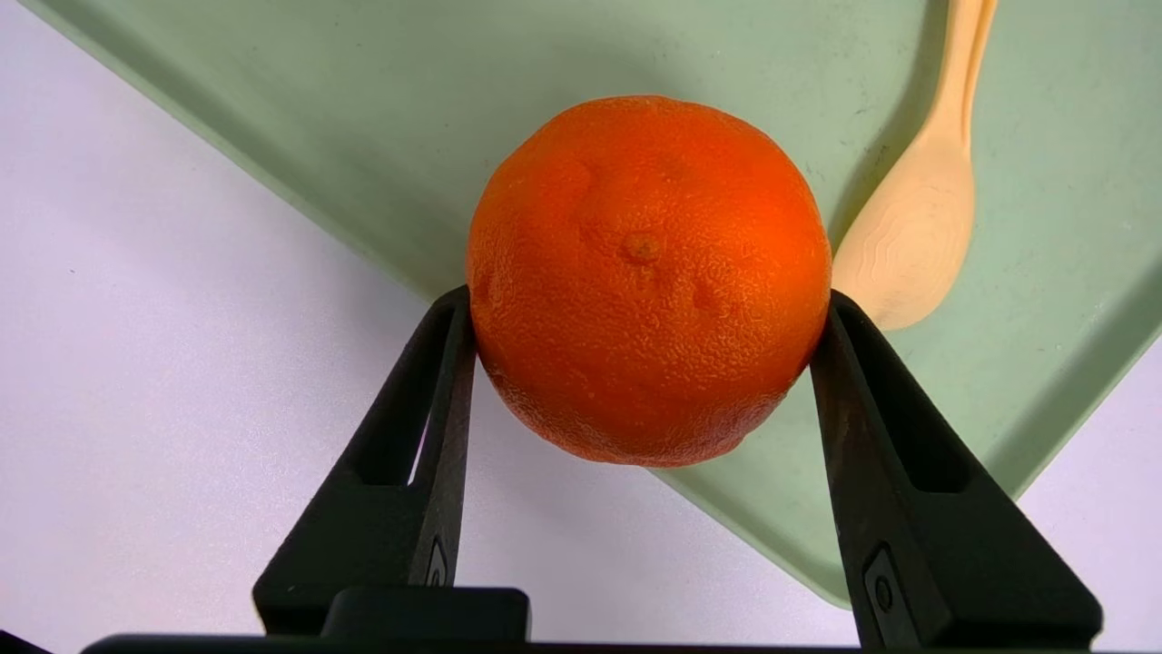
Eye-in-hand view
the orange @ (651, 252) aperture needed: 2.5 inches
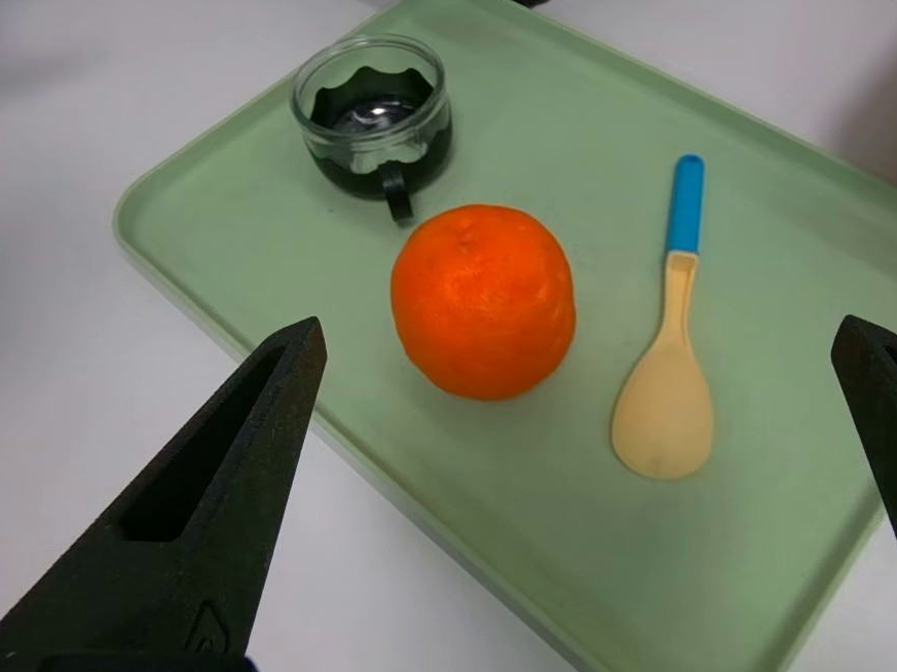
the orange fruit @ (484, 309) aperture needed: 2.7 inches
